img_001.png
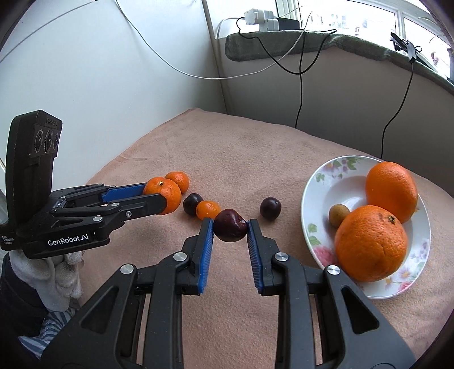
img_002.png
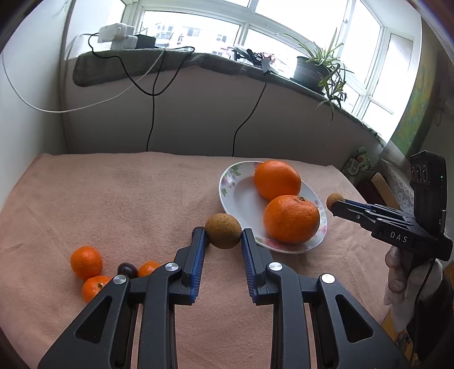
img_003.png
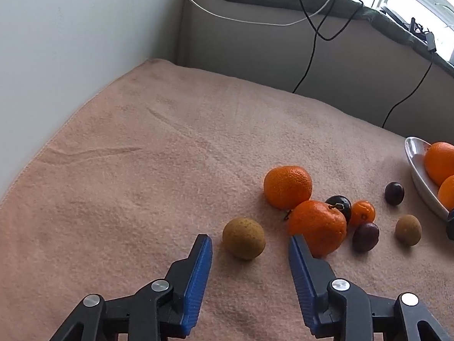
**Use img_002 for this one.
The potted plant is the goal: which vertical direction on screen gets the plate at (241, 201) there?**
Up.

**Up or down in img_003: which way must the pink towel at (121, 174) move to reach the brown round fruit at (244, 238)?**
Down.

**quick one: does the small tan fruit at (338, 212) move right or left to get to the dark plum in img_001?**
Left.

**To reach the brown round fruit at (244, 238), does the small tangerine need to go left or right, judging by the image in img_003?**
Left.

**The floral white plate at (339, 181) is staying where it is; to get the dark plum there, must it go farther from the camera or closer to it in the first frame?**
Farther.

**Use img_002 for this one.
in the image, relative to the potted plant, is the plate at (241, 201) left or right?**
Left.

